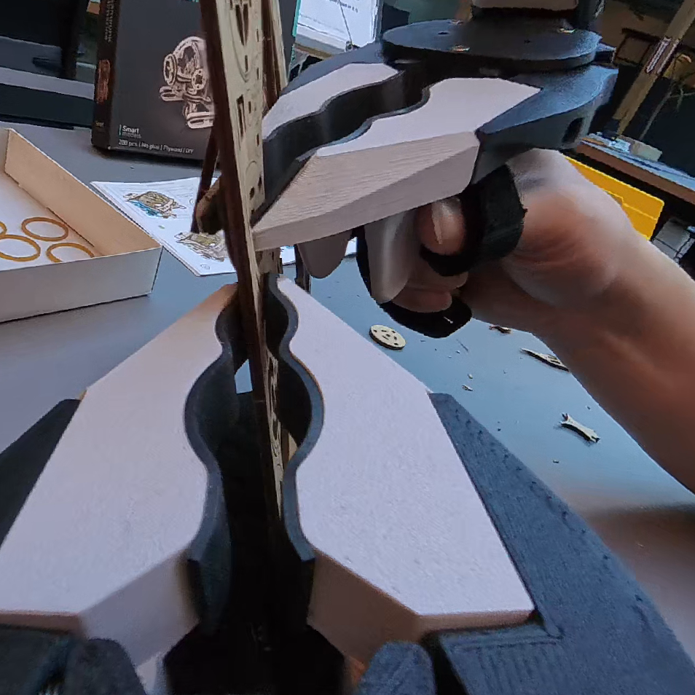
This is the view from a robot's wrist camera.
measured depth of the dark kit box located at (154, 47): 47.6 centimetres.
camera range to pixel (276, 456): 14.9 centimetres.
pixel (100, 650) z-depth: 5.8 centimetres.
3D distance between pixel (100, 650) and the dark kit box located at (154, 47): 52.6 centimetres.
